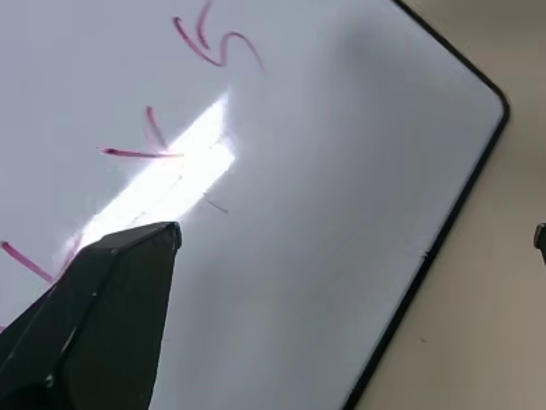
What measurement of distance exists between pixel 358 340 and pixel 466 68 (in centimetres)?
13.9

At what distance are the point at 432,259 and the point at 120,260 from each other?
5.97 inches

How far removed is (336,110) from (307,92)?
0.53 inches

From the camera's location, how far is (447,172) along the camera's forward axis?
0.727 ft

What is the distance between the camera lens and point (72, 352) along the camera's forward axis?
0.207 ft

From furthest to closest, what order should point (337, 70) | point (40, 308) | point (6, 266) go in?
point (337, 70) > point (6, 266) > point (40, 308)

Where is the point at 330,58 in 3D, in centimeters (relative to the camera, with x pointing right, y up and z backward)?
(2.4, 6.0, -22.1)

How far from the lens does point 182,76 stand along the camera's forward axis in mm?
196

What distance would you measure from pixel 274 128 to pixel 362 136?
0.037 metres

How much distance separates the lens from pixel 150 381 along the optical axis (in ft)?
0.289

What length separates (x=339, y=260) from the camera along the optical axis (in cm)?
19.2

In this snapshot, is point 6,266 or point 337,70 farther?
point 337,70

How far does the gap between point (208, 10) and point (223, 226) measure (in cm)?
8.7

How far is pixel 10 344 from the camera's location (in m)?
0.065

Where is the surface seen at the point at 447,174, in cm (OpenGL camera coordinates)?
(7.3, 1.3, -22.1)

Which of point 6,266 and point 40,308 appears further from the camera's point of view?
point 6,266

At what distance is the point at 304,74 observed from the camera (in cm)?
21.5

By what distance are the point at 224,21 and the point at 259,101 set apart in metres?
0.035

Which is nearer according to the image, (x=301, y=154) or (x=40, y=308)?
(x=40, y=308)

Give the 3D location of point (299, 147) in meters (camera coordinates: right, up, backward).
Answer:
(0.010, 0.021, -0.203)

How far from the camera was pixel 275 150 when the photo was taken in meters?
0.200

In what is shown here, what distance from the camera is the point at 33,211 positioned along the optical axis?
16.5 centimetres

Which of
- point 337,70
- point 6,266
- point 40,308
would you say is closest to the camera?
point 40,308
